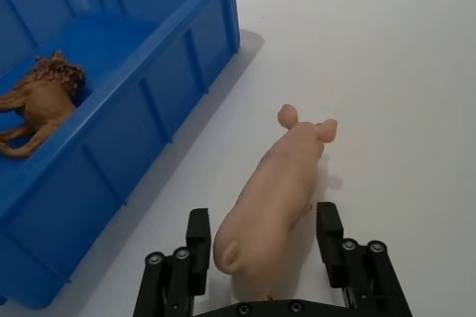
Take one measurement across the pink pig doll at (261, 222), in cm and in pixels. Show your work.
Physical span ≈ 8.2 cm
Edges: (237, 282), (304, 122)
Span in pixels = √((304 - 237)² + (282 - 122)²) = 173 px
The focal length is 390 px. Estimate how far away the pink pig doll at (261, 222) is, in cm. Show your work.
Distance from the camera = focal length · physical span / span in pixels = 390 · 8.2 / 173 = 18.5 cm
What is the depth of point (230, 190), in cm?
22.3
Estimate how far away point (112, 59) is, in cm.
30.8
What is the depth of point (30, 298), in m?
0.173
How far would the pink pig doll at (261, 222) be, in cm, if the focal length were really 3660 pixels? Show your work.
Distance from the camera = focal length · physical span / span in pixels = 3660 · 8.2 / 173 = 173.5 cm
